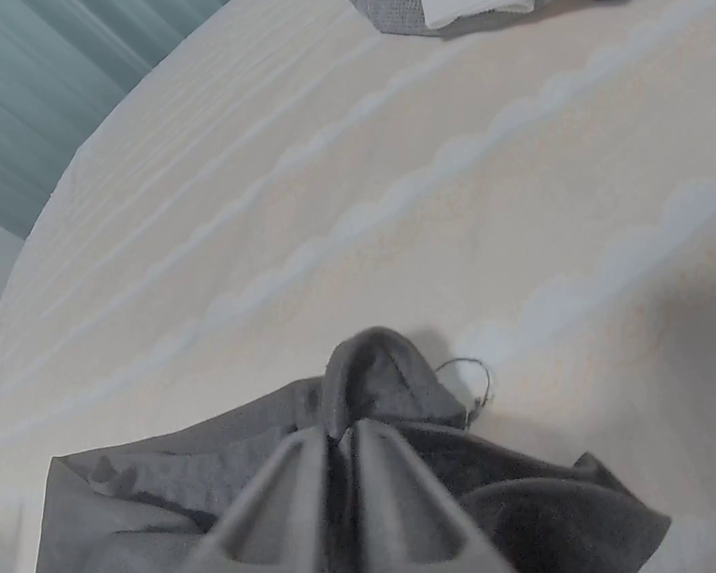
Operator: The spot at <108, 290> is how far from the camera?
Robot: 27.7 centimeters
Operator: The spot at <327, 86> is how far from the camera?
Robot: 22.2 centimeters
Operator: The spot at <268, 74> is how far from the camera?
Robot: 29.4 centimeters
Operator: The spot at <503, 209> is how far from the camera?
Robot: 12.2 centimeters
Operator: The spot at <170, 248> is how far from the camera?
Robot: 24.1 centimeters
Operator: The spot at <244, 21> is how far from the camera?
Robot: 49.9 centimeters
